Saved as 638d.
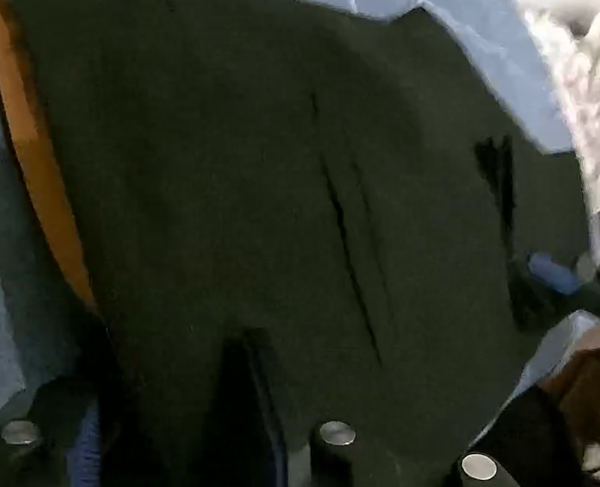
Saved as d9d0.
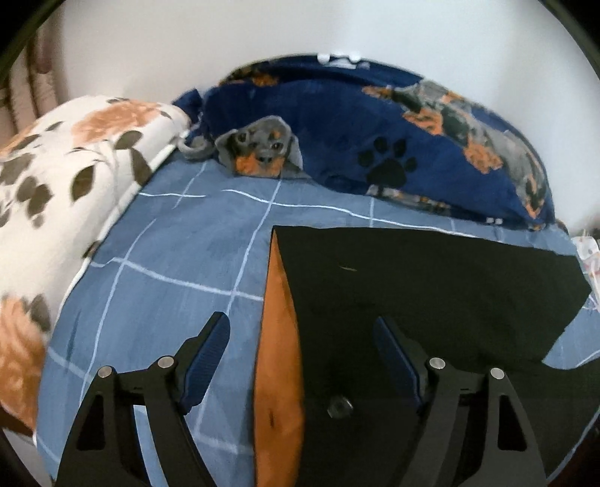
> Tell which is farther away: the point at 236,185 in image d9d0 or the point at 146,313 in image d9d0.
The point at 236,185 in image d9d0, it's more distant.
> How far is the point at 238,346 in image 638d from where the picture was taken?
I'd estimate 4.7 inches.
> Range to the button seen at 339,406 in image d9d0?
It's roughly 5.3 inches from the lens.
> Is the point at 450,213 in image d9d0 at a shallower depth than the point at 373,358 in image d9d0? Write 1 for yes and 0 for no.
0
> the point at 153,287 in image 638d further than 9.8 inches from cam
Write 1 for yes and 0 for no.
0
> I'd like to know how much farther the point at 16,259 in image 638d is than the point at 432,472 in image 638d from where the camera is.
Approximately 0.9 inches.
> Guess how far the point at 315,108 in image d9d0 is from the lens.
The camera is 10.0 inches from the point at 315,108 in image d9d0.
